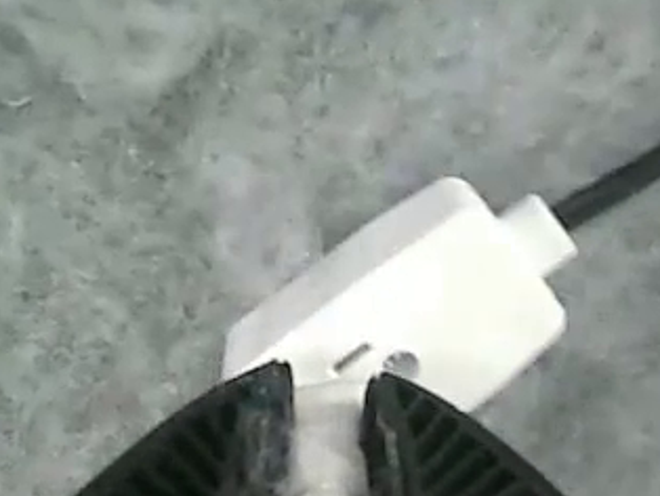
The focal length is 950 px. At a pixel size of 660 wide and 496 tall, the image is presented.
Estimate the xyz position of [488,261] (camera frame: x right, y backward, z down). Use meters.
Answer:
(0.023, -0.137, 0.002)

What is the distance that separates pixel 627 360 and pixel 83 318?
0.096m

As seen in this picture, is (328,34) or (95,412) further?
(95,412)

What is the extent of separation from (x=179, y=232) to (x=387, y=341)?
38 millimetres

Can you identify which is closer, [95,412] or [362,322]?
[362,322]

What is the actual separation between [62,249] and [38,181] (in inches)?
0.44

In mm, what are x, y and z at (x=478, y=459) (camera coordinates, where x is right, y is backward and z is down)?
(17, -106, 24)

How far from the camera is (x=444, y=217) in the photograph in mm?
135

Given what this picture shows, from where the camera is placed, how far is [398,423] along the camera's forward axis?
11.4cm

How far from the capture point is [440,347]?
141mm

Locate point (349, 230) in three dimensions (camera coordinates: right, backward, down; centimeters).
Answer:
(0.3, -15.5, -0.3)

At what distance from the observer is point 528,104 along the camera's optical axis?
15.0 centimetres

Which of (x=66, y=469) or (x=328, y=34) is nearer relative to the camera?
(x=328, y=34)

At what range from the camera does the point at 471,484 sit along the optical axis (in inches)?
4.06

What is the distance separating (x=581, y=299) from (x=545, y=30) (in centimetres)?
4.8

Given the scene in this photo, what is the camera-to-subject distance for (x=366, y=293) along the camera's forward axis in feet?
0.450

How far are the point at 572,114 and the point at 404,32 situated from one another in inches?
1.23

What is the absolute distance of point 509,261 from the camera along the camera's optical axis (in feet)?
0.452

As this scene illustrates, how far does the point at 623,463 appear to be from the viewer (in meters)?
0.180

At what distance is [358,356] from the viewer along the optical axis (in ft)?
0.461

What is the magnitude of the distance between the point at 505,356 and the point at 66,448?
7.6 cm
